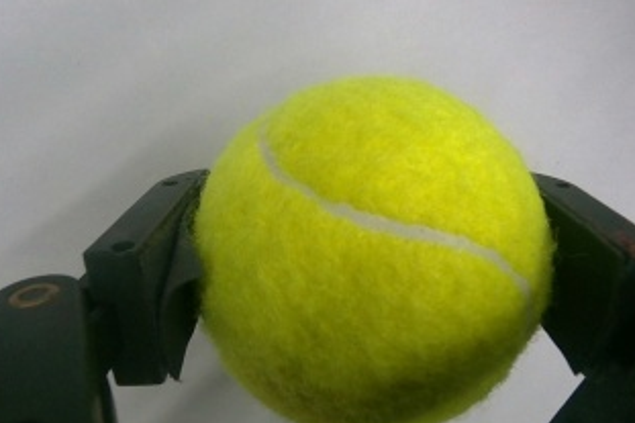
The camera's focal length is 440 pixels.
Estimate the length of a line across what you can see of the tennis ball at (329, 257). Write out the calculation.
Actual span: about 5.3 cm
Endpoints: (201, 257), (550, 257)
Span in the image = 550 - 201 = 349 px
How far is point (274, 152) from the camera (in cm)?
6.3
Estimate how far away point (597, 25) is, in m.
0.182
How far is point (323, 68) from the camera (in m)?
0.150
